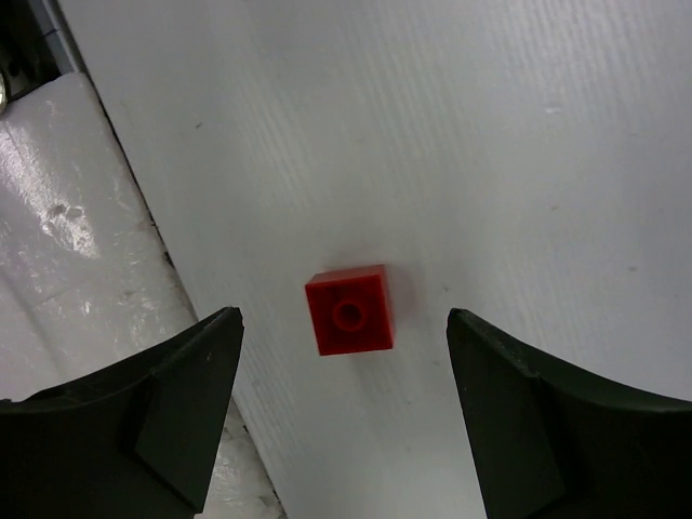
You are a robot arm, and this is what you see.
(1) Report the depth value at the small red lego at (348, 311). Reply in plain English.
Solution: It's about 17.6 centimeters away.
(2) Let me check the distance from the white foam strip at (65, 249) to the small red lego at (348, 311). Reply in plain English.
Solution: The distance is about 15.5 centimeters.
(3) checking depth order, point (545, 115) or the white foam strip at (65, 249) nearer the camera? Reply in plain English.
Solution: It's point (545, 115).
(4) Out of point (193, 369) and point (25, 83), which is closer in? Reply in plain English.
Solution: It's point (193, 369).
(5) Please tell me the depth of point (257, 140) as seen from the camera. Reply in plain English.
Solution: It's roughly 18.6 centimeters from the lens.
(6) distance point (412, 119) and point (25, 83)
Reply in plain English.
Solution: ~18.5 centimeters
